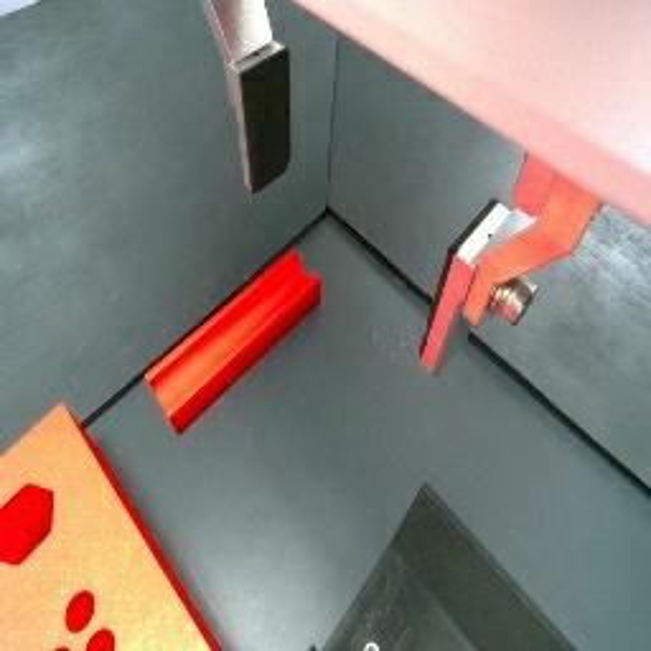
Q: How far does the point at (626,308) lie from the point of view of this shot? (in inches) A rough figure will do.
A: approx. 11 inches
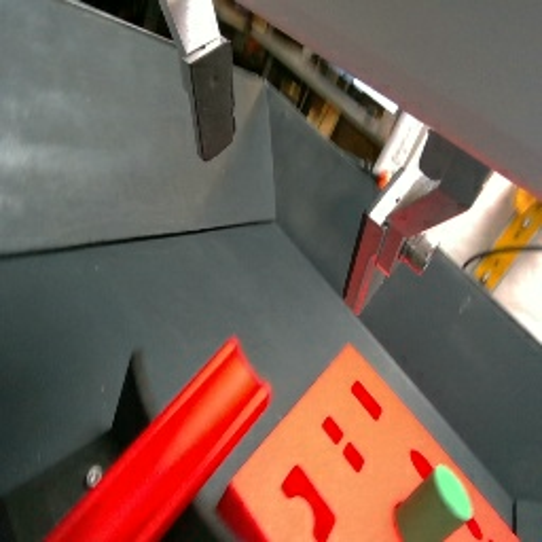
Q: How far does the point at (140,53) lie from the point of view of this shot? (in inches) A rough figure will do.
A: approx. 17 inches
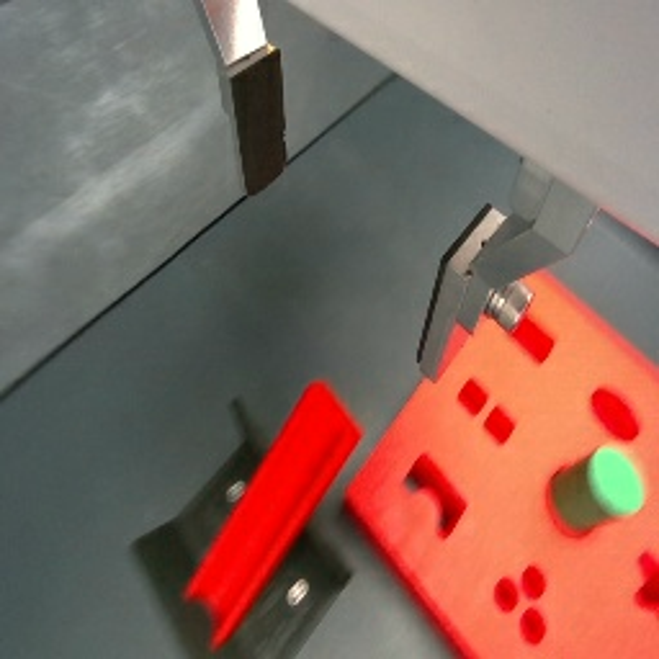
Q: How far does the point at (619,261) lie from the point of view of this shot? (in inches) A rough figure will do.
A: approx. 17 inches
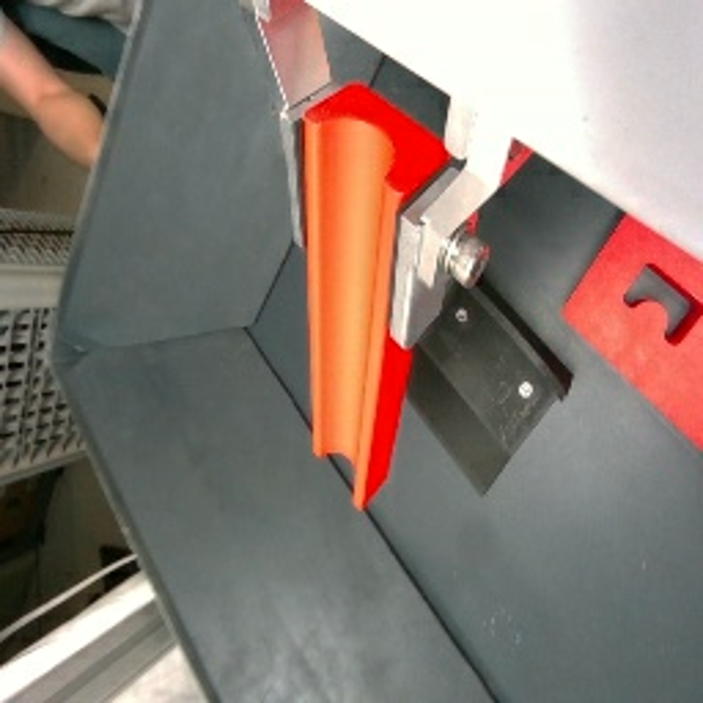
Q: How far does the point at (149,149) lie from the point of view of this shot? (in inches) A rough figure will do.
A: approx. 18 inches
